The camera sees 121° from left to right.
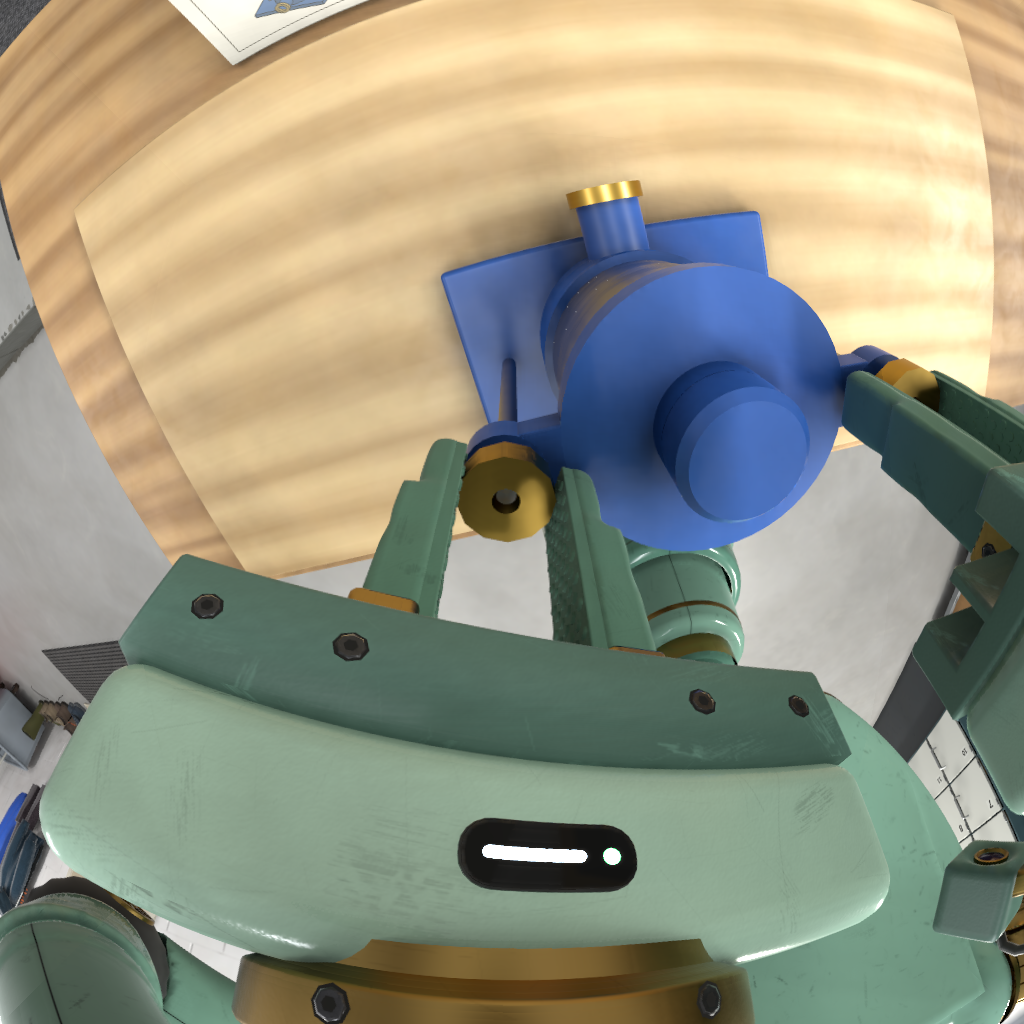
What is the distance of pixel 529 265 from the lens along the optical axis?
23.9 cm

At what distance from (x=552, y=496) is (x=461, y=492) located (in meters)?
0.03

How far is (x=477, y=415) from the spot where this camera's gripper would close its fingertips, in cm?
15.8

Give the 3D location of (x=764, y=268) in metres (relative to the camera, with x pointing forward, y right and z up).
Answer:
(0.233, 0.149, 0.144)

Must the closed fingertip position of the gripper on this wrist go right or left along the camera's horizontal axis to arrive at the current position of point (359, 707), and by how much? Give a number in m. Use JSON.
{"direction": "left", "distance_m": 0.016}

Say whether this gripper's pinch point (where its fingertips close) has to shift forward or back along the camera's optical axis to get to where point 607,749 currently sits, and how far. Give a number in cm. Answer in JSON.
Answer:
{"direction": "back", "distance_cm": 9.8}

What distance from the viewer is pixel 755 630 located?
1.66m

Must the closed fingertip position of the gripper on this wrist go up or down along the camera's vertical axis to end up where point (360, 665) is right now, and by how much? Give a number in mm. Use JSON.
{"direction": "down", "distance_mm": 29}

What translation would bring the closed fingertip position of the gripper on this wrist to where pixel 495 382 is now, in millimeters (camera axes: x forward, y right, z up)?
(124, -8, 66)

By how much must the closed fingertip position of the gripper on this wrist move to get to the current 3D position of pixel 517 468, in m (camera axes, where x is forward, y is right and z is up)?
(-0.015, 0.003, 0.003)

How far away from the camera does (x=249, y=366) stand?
0.28 metres

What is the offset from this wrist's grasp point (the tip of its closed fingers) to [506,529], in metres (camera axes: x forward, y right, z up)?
(-0.003, 0.000, -0.015)

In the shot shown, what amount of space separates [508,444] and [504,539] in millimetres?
30

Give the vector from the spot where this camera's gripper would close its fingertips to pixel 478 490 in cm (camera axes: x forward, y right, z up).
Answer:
(-1.1, -0.8, -0.3)

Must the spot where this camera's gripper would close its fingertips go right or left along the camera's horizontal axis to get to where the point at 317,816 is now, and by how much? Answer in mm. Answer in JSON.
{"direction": "left", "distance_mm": 17}

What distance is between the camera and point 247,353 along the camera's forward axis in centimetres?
27.3

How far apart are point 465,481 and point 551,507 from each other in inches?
1.06

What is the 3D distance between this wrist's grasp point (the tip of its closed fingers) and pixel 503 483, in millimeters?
12

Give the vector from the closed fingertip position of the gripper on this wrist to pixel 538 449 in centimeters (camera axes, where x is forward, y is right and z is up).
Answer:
(0.1, 1.0, 1.0)

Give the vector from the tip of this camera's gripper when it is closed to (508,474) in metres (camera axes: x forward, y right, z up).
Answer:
(-0.014, 0.000, 0.001)
